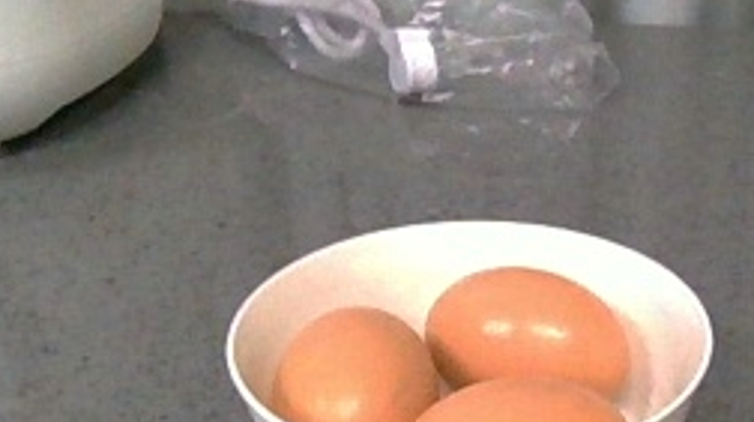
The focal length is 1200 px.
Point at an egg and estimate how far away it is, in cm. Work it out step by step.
Location: (504, 318)
Edges: (426, 323), (626, 335)
Size in pixels = √((626 - 426)² + (335 - 323)²) = 200 px
True size ≈ 5.4 cm
Distance from the camera = focal length · true size / size in pixels = 1200 · 5.4 / 200 = 32.4 cm
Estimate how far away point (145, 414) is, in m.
0.344
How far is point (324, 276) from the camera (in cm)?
32.3
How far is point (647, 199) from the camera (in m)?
0.483
